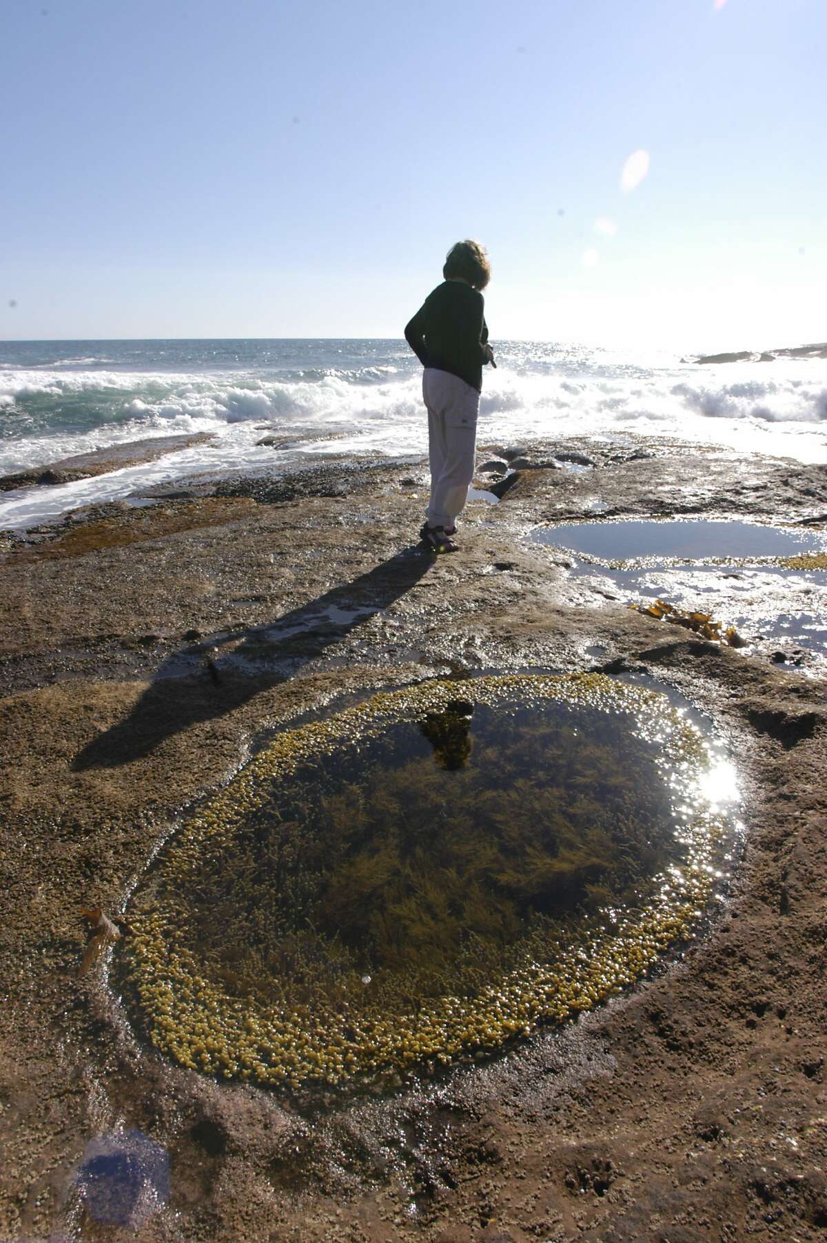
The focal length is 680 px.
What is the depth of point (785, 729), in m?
2.477
